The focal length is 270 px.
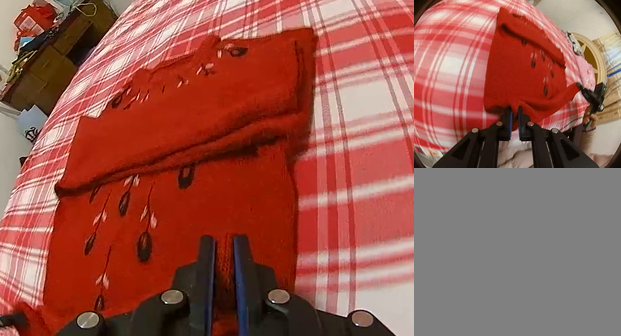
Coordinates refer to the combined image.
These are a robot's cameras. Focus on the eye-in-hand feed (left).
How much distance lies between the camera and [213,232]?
20.0 cm

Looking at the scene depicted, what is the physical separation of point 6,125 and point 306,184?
2.330 metres

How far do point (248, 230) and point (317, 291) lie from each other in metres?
0.065

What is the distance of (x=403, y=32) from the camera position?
0.190 meters

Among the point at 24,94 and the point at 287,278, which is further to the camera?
the point at 24,94

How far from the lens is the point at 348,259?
13.6cm

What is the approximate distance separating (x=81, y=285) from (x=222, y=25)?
0.408 metres

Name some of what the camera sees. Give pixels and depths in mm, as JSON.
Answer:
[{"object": "sweater", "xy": [200, 133], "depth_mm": 246}]

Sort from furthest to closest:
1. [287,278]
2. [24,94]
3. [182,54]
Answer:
[24,94]
[182,54]
[287,278]

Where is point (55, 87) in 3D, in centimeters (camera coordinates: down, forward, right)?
(-55.6, 164.2, -105.6)

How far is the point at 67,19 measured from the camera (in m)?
1.723

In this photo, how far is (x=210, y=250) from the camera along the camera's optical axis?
109mm

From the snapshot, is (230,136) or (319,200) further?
(230,136)

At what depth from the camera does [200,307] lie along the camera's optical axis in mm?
76

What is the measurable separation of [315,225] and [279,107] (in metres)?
0.096

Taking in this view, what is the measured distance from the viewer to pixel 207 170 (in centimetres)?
23.8

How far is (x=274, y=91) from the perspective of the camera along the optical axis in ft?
0.711

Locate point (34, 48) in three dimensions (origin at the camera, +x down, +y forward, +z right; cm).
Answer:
(-83.6, 151.1, -121.2)
